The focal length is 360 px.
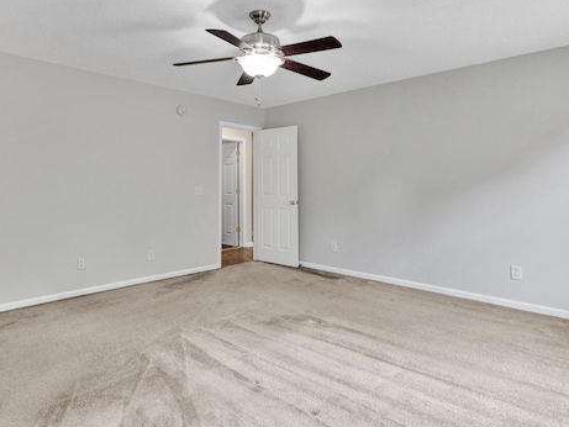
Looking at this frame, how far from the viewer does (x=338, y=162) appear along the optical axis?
16.7 feet

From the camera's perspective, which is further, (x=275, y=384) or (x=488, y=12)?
(x=488, y=12)

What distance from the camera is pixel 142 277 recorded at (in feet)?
14.3

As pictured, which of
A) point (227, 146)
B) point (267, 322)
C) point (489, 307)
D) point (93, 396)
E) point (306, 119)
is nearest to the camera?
point (93, 396)

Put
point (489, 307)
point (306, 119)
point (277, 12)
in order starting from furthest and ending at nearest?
point (306, 119)
point (489, 307)
point (277, 12)

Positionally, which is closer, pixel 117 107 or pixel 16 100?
pixel 16 100

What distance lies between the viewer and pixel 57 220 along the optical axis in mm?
3591

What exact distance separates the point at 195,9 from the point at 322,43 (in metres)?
1.00

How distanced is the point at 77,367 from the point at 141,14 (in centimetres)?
255

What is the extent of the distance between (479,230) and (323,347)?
232cm

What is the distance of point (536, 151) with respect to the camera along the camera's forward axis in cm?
366

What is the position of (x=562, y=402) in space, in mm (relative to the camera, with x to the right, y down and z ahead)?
(1526, 1045, 2170)

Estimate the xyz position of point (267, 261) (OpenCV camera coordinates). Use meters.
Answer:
(-0.30, 0.76, 5.79)

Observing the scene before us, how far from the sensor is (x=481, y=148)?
3.95m

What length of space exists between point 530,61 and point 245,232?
16.7 feet

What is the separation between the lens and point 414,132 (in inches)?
174

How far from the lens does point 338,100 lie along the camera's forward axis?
16.6 ft

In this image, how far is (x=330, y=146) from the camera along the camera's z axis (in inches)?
204

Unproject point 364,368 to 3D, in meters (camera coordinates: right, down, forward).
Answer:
(0.52, 1.01, 2.45)

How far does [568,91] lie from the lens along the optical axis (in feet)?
11.4

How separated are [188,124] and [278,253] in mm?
2382

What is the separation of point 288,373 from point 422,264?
2643mm

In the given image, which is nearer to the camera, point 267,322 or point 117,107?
point 267,322
